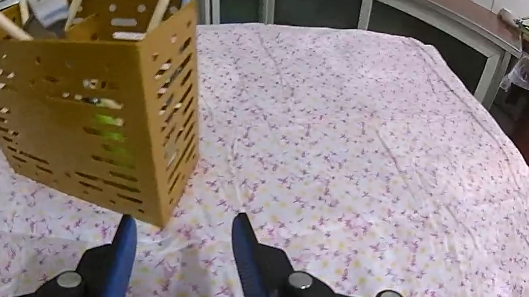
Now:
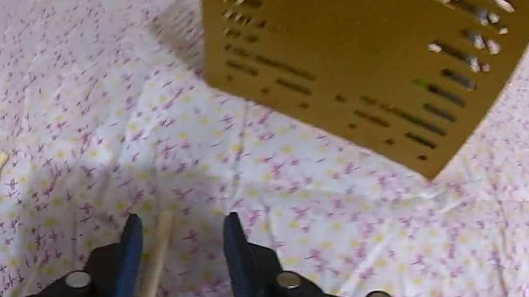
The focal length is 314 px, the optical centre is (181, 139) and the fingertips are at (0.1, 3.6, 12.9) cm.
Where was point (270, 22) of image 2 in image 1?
[17, 131]
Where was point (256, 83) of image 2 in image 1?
[30, 168]
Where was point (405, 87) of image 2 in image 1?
[91, 162]
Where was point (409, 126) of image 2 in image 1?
[114, 189]
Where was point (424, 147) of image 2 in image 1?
[135, 203]
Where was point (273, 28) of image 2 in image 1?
[18, 134]
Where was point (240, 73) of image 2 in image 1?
[20, 162]
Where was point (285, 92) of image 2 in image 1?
[43, 173]
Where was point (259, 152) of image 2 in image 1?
[25, 214]
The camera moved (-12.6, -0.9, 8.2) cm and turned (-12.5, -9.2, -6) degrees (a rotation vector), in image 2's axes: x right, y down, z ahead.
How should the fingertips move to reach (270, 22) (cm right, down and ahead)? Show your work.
In image 1: (17, 131)
Lens distortion: too large to triangulate
Depth by eye ~ 13.5 cm
Right of the camera ~ 4.1 cm
Down from the camera ~ -5.5 cm
Offset = (right, down, depth) - fingertips = (4.1, -5.5, 13.5) - (0.1, 3.6, 12.9) = (4.0, -9.1, 0.6) cm
Would closing now pinch that exact spot? no
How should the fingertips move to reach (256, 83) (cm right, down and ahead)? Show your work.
In image 1: (30, 168)
Lens distortion: too large to triangulate
Depth by eye ~ 16.9 cm
Right of the camera ~ 4.2 cm
Down from the camera ~ -3.1 cm
Offset = (right, down, depth) - fingertips = (4.2, -3.1, 16.9) - (0.1, 3.6, 12.9) = (4.1, -6.7, 4.0) cm
Would closing now pinch that exact spot? no
